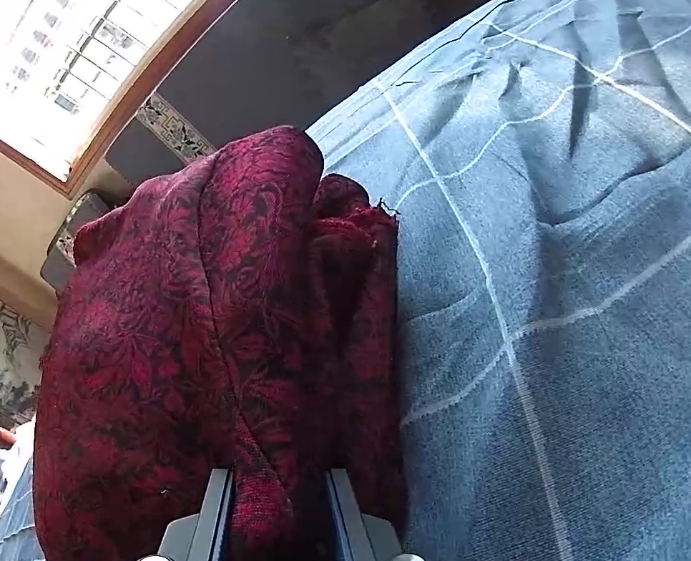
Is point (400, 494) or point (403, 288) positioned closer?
point (400, 494)

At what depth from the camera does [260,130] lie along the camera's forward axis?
123.2cm

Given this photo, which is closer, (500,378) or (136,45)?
(500,378)

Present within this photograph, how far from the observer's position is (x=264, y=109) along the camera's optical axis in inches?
46.95

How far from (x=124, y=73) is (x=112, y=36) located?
0.563 feet

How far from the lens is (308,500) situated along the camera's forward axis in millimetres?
107

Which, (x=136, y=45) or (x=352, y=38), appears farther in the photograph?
(x=136, y=45)

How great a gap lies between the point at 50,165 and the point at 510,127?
1896 millimetres

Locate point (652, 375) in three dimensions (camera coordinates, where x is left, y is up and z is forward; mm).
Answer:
(-89, -21, 102)

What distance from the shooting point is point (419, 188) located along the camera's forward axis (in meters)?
0.24

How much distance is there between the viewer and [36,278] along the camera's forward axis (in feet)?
6.20

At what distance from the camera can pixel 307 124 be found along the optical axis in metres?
1.20

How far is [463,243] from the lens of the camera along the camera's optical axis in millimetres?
192

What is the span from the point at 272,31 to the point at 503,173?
1088 millimetres

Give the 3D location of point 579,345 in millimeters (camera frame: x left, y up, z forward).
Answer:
(-73, -16, 123)

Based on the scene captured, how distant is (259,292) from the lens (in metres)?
0.13

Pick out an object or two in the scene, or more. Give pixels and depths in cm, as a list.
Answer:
- blue bedspread (635, 313): 11.6 cm

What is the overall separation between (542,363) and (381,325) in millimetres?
61
